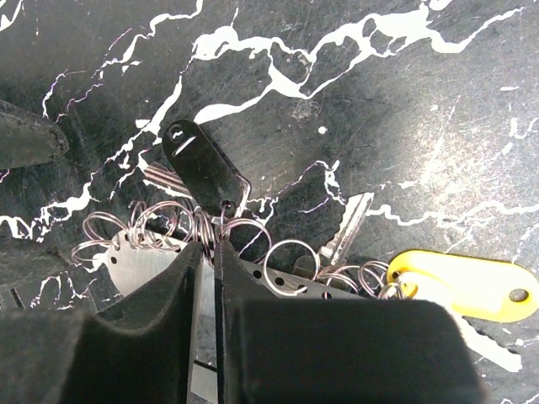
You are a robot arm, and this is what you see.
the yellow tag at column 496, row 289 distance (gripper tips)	0.11 m.
